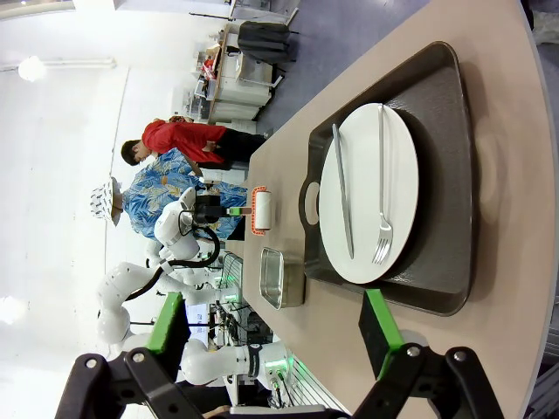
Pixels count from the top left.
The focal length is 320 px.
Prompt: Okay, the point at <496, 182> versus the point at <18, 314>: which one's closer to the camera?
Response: Between the point at <18, 314> and the point at <496, 182>, the nearer to the camera turns out to be the point at <496, 182>.

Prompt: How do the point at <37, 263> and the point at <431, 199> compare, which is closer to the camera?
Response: Of the point at <37, 263> and the point at <431, 199>, nearest the camera position is the point at <431, 199>.

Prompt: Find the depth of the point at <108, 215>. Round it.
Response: As far as I can tell, the point at <108, 215> is 1.6 m from the camera.

